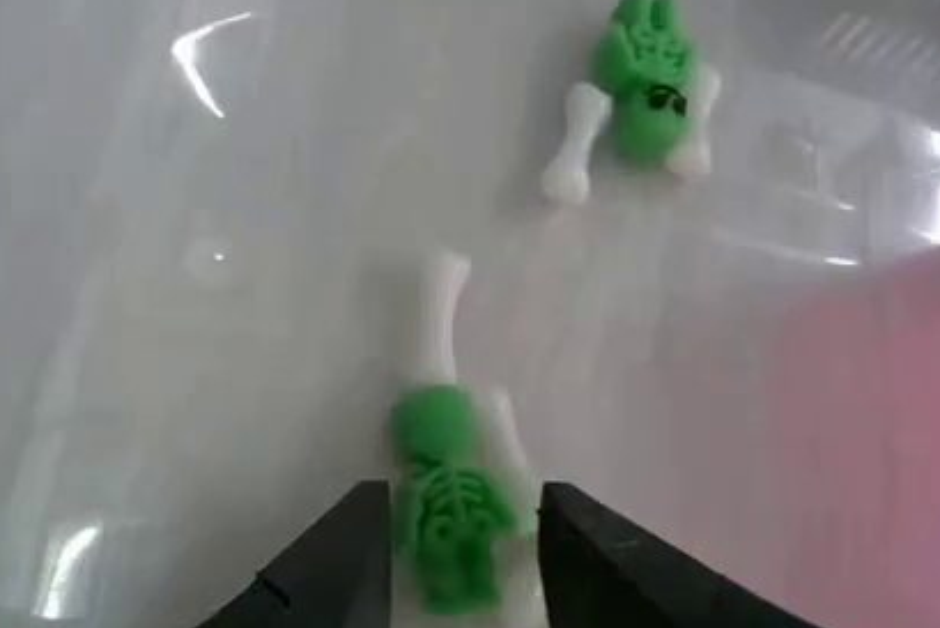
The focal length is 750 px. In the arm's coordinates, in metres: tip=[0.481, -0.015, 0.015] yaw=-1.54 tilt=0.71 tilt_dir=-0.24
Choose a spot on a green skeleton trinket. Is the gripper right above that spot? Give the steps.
Green skeleton trinket: pixel (451, 507)
Spot straight below the gripper: (480, 528)
Error right in the image ~ -0.005 m
Error up in the image ~ 0.003 m
Image right, in the arm's axes = (cos(yaw), sin(yaw)) = (cos(-1.54), sin(-1.54)) = (0.031, -1.000)
Image up, in the arm's axes = (-sin(yaw), cos(yaw)) = (1.000, 0.031)
Move = error right * image right + error up * image up = -0.005 * (0.031, -1.000) + 0.003 * (1.000, 0.031) = (0.003, 0.005) m
Target = tip + move = (0.481, -0.015) + (0.003, 0.005) = (0.484, -0.010) m
Distance to move = sqrt(0.003**2 + 0.005**2) = 0.006 m
Lined up (within 0.02 m)? 0.006 < 0.02, so yes
